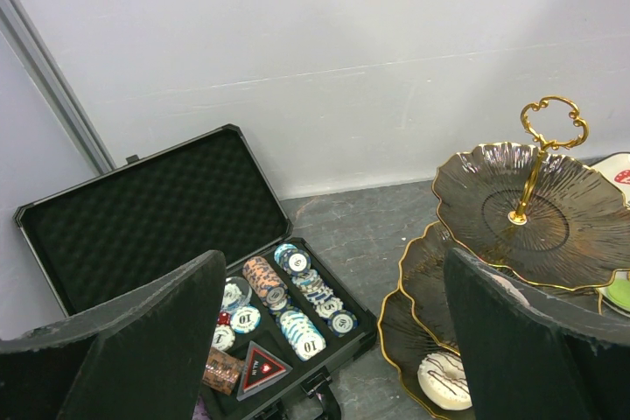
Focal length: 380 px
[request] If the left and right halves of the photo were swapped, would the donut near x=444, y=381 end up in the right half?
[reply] No
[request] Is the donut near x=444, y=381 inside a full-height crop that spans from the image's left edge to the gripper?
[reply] No
